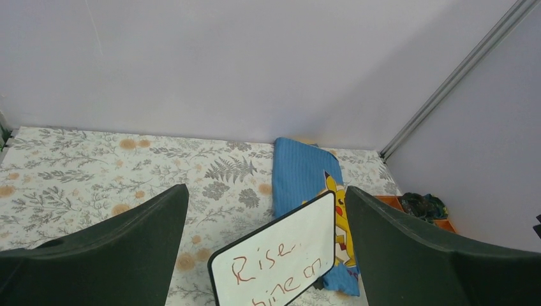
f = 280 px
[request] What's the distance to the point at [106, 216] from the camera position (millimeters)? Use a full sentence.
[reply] The point at [106, 216] appears at a camera distance of 583 millimeters.
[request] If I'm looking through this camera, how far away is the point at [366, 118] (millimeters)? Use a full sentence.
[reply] From where the picture was taken, the point at [366, 118] is about 921 millimeters away.
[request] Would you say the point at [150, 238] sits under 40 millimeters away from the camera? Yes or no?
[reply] no
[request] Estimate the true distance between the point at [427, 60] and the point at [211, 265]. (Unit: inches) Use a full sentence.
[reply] From the point at [427, 60] to the point at [211, 265] it is 31.1 inches.
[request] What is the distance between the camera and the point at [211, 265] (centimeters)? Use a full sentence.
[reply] The range from the camera to the point at [211, 265] is 41.1 centimeters.
